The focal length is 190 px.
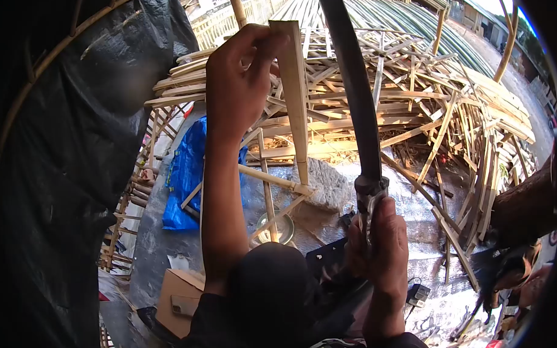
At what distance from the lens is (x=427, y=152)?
0.684 m

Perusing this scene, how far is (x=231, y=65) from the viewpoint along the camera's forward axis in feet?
0.489

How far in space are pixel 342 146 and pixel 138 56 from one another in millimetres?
1470

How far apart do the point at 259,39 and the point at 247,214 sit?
2.056 feet

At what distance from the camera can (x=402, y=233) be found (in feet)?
0.536

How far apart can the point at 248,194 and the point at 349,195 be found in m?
0.388

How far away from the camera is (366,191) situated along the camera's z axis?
0.150 metres

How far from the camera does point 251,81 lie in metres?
0.159

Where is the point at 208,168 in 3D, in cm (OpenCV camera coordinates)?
(-7.8, -0.6, 19.9)

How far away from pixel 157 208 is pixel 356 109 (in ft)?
3.197

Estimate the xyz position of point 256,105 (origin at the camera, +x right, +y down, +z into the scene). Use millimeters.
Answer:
(-22, -67, 172)

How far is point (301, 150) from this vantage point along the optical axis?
385mm

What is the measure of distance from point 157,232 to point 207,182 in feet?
2.503

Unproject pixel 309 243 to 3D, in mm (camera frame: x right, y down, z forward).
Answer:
(106, 240, 604)

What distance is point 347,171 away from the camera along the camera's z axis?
706 mm

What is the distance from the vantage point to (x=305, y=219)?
2.103 ft

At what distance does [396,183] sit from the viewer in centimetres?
63.6
